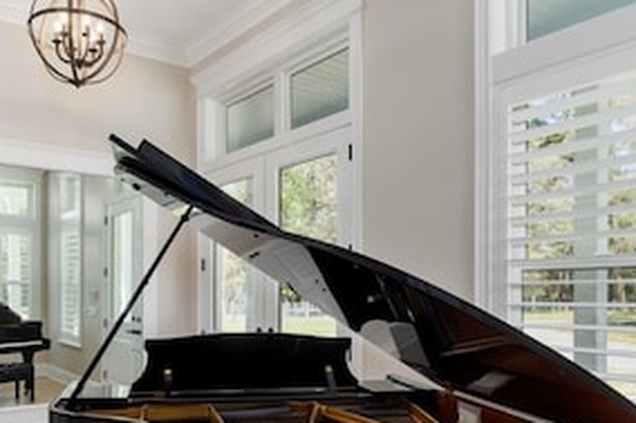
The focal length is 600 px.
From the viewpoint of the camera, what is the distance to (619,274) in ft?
8.09

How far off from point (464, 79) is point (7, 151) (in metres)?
3.03

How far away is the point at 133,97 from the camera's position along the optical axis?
478cm

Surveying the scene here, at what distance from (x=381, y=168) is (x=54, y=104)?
2.52 m

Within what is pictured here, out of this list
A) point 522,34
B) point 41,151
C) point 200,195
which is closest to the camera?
point 200,195

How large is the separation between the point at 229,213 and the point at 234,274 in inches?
116

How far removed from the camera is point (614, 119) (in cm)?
251

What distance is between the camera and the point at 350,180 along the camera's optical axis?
3610mm

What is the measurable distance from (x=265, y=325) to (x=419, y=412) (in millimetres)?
2121

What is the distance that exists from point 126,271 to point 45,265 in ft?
2.08

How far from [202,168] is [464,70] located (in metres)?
2.45

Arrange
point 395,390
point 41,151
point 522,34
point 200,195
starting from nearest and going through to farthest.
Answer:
1. point 200,195
2. point 395,390
3. point 522,34
4. point 41,151

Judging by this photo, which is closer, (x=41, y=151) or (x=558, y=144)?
(x=558, y=144)

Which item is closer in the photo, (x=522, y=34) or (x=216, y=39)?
(x=522, y=34)

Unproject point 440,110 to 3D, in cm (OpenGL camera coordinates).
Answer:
(57, 46, -315)

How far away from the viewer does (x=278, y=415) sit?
2.11m

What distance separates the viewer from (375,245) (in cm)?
336

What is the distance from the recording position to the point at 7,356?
13.3 feet

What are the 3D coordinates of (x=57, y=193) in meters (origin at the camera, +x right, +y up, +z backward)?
(-2.04, 0.13, -4.50)

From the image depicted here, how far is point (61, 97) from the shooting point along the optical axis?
4384 mm

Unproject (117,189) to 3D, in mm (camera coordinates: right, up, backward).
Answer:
(-1647, 166, -4788)

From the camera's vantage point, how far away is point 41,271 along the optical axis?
4.45m

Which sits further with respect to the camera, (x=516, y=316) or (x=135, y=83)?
(x=135, y=83)
